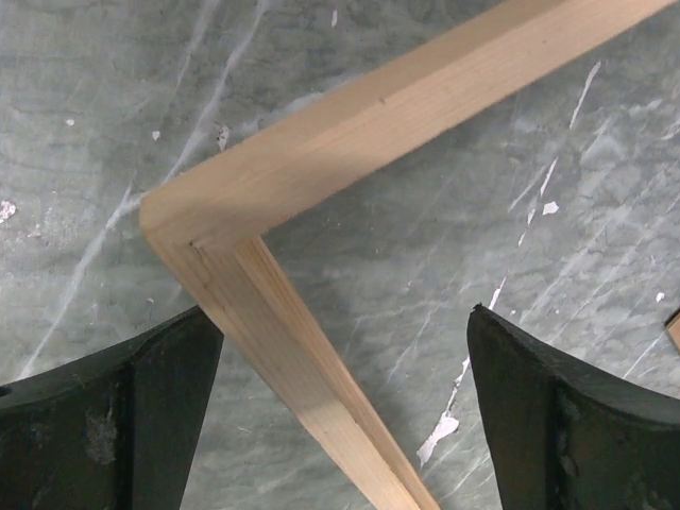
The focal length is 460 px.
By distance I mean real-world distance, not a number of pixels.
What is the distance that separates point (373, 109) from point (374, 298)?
0.105 meters

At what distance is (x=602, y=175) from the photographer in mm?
206

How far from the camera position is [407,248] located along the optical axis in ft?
0.620

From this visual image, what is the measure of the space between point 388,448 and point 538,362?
0.394 ft

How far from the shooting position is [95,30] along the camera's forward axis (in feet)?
0.427

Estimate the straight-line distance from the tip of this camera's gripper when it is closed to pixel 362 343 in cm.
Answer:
5.7

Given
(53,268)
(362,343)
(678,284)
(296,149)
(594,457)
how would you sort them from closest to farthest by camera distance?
(594,457), (296,149), (53,268), (362,343), (678,284)

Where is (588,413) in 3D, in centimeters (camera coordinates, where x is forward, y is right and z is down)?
(6.8, 3.8, 2.4)

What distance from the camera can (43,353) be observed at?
161 millimetres

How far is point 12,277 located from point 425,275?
14.9 centimetres

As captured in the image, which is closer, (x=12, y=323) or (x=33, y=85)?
(x=33, y=85)

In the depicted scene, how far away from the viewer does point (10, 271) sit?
0.148 meters

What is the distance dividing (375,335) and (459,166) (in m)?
0.080

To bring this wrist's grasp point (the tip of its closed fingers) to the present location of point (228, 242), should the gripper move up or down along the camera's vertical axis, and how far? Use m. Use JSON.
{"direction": "up", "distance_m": 0.021}

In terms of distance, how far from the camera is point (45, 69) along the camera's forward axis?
0.130 metres

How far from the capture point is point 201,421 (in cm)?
12.9

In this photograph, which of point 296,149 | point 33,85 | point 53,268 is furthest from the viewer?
point 53,268

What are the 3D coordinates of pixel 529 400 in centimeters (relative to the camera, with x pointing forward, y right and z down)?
(9.1, 3.9, 3.0)

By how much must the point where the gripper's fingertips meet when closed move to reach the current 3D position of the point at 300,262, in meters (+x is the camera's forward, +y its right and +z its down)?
(0.028, -0.016, -0.015)

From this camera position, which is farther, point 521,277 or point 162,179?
point 521,277

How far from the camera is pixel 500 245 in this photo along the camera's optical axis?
204 mm

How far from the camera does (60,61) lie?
0.130 meters

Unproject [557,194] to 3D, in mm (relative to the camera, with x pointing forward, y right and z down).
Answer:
(202, 98, -27)

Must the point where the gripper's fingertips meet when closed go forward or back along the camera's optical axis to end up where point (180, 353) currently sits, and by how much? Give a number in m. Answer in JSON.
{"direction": "back", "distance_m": 0.035}

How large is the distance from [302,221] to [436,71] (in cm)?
8.2

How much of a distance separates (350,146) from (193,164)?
0.069 meters

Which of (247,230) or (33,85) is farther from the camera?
(33,85)
